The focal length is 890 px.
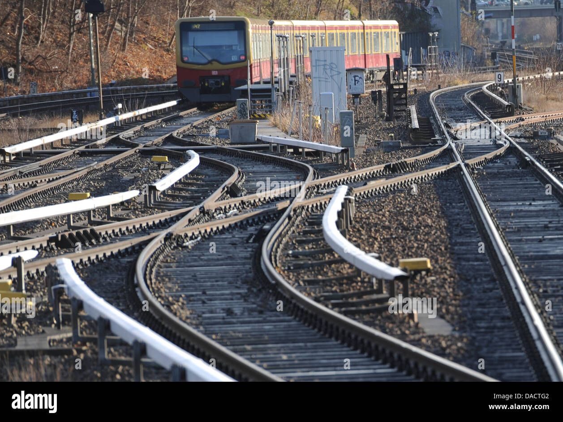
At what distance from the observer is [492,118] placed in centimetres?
2590

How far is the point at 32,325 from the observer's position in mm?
6962

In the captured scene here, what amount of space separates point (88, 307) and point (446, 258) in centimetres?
379

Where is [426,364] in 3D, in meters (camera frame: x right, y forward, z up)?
(0.88, 5.42, -0.94)

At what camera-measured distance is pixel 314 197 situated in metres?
12.4

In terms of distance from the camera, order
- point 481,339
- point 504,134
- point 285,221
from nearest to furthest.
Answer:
point 481,339 < point 285,221 < point 504,134

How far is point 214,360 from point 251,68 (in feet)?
77.8

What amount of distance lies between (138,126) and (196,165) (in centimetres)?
907

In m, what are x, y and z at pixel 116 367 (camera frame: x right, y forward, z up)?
(-1.09, 5.86, -1.03)

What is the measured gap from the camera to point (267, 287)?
25.2ft

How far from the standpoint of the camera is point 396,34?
150ft

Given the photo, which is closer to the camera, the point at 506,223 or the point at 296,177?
the point at 506,223

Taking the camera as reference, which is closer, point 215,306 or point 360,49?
point 215,306

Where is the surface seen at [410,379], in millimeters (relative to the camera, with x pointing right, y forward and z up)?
(790, 5439, -1028)

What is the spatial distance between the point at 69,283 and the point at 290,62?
26472mm

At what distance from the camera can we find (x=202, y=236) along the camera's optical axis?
1007 cm

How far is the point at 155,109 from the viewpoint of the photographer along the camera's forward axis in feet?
90.4

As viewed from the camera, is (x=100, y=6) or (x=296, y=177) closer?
(x=296, y=177)

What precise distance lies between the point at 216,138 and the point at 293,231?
463 inches

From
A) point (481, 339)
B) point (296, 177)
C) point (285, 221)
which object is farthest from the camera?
point (296, 177)

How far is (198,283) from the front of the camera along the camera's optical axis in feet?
26.6

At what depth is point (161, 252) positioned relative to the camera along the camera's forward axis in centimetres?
915

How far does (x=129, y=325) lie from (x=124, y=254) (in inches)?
150
